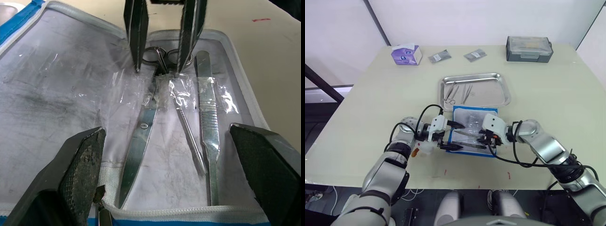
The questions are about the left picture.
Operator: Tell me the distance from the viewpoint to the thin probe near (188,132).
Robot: 101 mm
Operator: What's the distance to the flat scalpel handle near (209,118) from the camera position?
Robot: 105 mm
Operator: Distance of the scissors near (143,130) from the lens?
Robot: 104 mm
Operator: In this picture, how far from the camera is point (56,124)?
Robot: 99 mm
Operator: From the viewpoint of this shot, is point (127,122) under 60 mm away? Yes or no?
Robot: no
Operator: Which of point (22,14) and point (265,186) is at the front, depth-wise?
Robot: point (265,186)
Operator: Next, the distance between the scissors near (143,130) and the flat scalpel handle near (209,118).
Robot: 38 mm
